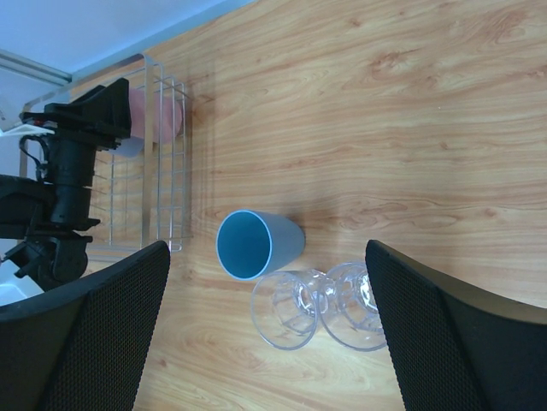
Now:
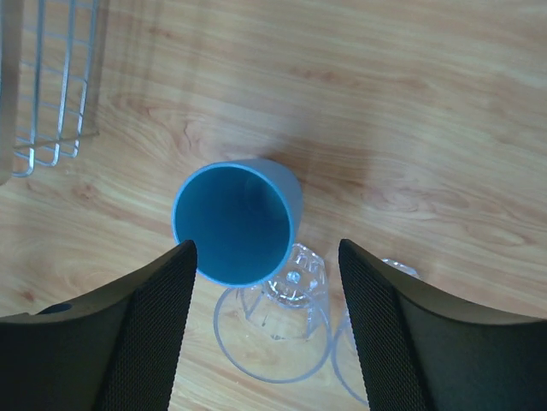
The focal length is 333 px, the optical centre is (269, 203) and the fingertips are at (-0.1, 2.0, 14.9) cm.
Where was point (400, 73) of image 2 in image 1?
[335, 147]
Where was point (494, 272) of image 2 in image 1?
[448, 249]
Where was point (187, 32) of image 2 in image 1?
[229, 167]
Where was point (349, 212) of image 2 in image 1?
[337, 237]
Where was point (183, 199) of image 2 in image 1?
[220, 242]
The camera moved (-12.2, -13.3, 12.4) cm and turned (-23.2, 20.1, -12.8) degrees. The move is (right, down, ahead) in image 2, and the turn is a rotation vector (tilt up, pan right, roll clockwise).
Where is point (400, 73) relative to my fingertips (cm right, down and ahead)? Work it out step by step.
Same point in image 1: (335, 147)
Lens distortion: small
Corrected for the turn = (335, 147) rotated by (23.2, -20.1, 12.8) degrees = (247, -3)
Parallax in x = 247 - 400 = -153 px
Pixels from centre = 247 - 269 = -22 px
Depth = (focal length · move right - pixels from centre · move ahead) / parallax = (333 · (-12.2) - (-22) · 12.4) / (-153) = (-4062.6 - (-272.8)) / (-153) = -3789.8 / (-153) = 24.8 cm
Right of the camera ≈ 9.9 cm
Down from the camera ≈ -9.9 cm
From the fingertips = (right, down, depth) - fingertips = (9.9, -9.9, 24.8) - (-0.1, 2.0, 14.9) = (10.0, -11.9, 9.9) cm
Is that point where the fingertips would close? no
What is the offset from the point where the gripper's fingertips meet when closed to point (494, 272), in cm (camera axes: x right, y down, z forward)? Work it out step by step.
Same point in image 1: (448, 249)
Lens distortion: small
Corrected for the turn = (448, 249) rotated by (23.2, -20.1, 12.8) degrees = (319, 137)
Parallax in x = 319 - 494 = -175 px
Pixels from centre = 319 - 269 = 50 px
Depth = (focal length · move right - pixels from centre · move ahead) / parallax = (333 · (-12.2) - 50 · 12.4) / (-175) = (-4062.6 - 620) / (-175) = -4682.6 / (-175) = 26.8 cm
Right of the camera ≈ 18.4 cm
Down from the camera ≈ 5.6 cm
From the fingertips = (right, down, depth) - fingertips = (18.4, 5.6, 26.8) - (-0.1, 2.0, 14.9) = (18.5, 3.6, 11.9) cm
Is that point where the fingertips would close? no
